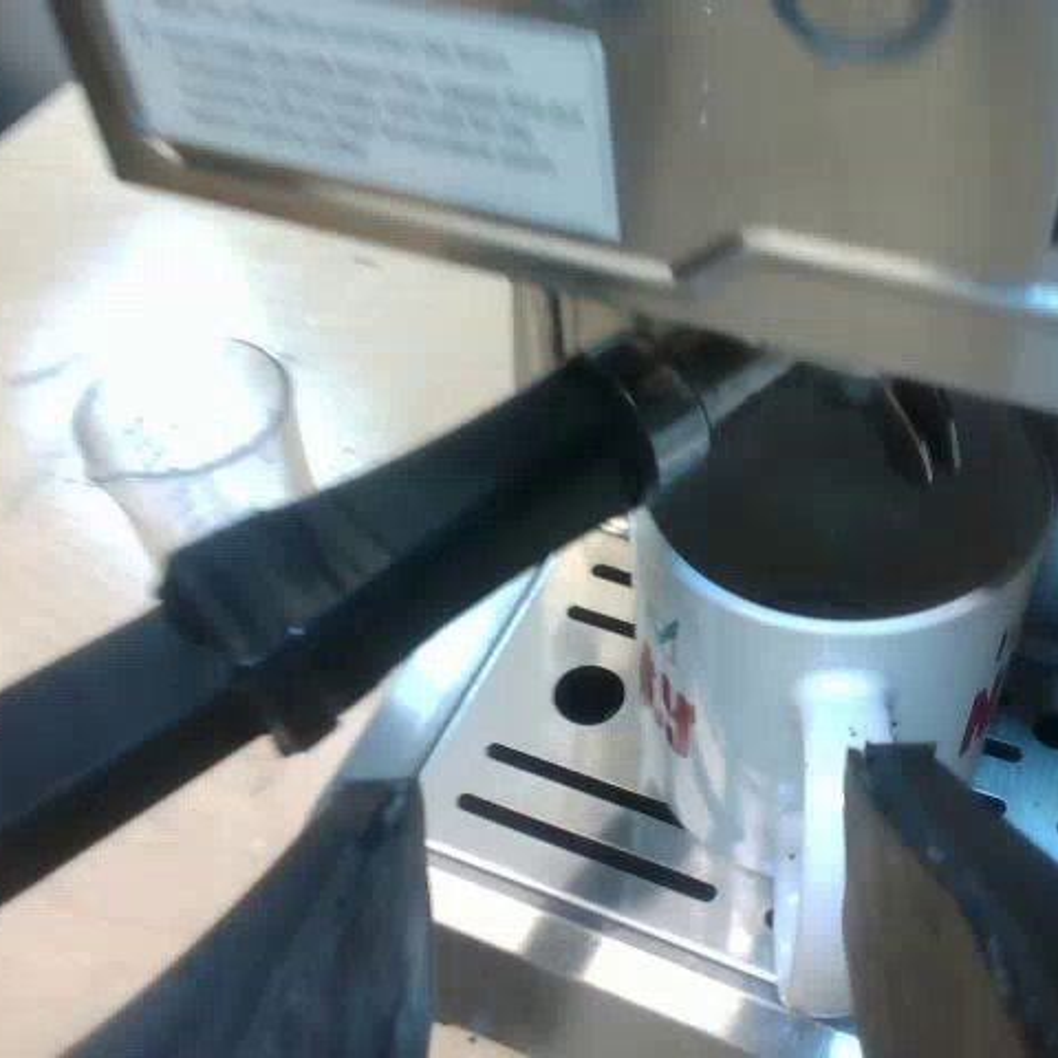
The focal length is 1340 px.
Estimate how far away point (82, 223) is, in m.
0.584
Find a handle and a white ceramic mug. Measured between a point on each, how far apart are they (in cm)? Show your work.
Handle: at (838, 704), depth: about 24.0 cm
White ceramic mug: at (761, 693), depth: about 25.3 cm
Gap across the image: about 1.2 cm
Depth gap = 25.3 - 24.0 = 1.3 cm
Distance = sqrt(gap across the image^2 + depth gap^2) = sqrt(1.2^2 + 1.3^2) = 1.8 cm
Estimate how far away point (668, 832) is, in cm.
31.6
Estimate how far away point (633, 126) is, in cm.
15.3
